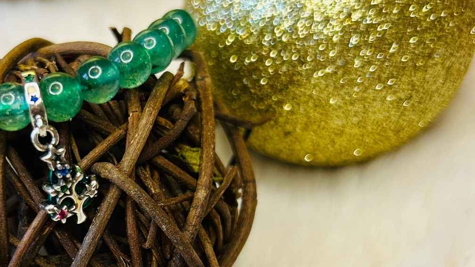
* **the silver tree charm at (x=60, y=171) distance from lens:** 19.3 cm
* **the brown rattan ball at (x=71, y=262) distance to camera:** 20.0 cm
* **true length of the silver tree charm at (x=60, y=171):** 2.7 cm
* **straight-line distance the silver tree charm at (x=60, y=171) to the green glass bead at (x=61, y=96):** 1.3 cm
